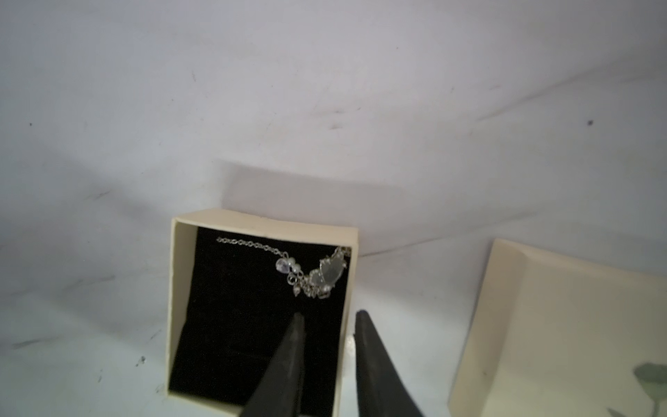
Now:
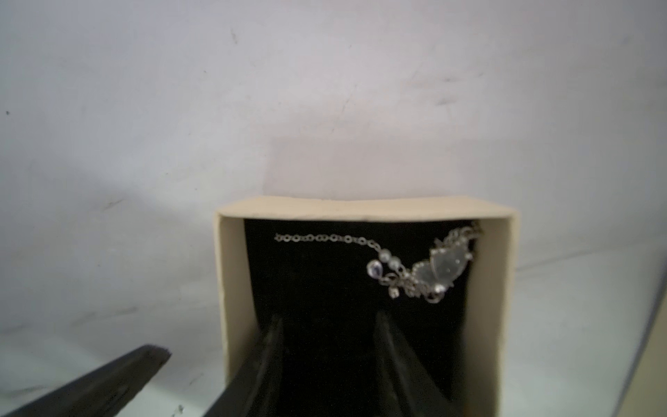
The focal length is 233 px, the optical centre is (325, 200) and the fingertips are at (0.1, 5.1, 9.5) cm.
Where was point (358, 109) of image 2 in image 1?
[277, 130]
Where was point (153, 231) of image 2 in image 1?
[130, 216]
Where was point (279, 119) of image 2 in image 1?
[222, 135]
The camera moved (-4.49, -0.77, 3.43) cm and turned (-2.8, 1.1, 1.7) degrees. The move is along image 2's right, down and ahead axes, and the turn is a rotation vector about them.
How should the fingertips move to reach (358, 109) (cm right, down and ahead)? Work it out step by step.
Same point in image 1: (277, 130)
Lens distortion: small
Without the rotation = (277, 130) rotated by (2.8, -1.1, -1.7) degrees = (269, 119)
Shift in x = 269 - 358 = -89 px
Pixels from centre = 269 - 325 = -56 px
Depth = (focal length * move right - pixels from centre * move ahead) / shift = (233 * (-4.49) - (-56) * 3.43) / (-89) = (-1046.17 - (-192.08)) / (-89) = -854.09 / (-89) = 9.6 cm
Right of the camera ~ 1.3 cm
Down from the camera ~ -3.5 cm
Offset = (right, down, depth) - fingertips = (1.3, -3.5, 9.6) - (0.1, 5.1, 9.5) = (1.2, -8.6, 0.1) cm
Between the fingers? no
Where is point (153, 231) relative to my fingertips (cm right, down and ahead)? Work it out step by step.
Same point in image 1: (130, 216)
Lens distortion: small
Without the rotation = (130, 216) rotated by (2.8, -1.1, -1.7) degrees = (123, 211)
Shift in x = 123 - 153 = -30 px
Pixels from centre = 123 - 325 = -202 px
Depth = (focal length * move right - pixels from centre * move ahead) / shift = (233 * (-4.49) - (-202) * 3.43) / (-30) = (-1046.17 - (-692.86)) / (-30) = -353.31 / (-30) = 11.8 cm
Right of the camera = (x - centre x) * depth / focal length = (153 - 325) * 11.8 / 233 = -8.7 cm
Down from the camera = (y - centre y) * depth / focal length = (231 - 200) * 11.8 / 233 = 1.6 cm
Offset = (right, down, depth) - fingertips = (-8.7, 1.6, 11.8) - (0.1, 5.1, 9.5) = (-8.8, -3.5, 2.3) cm
Between the fingers? no
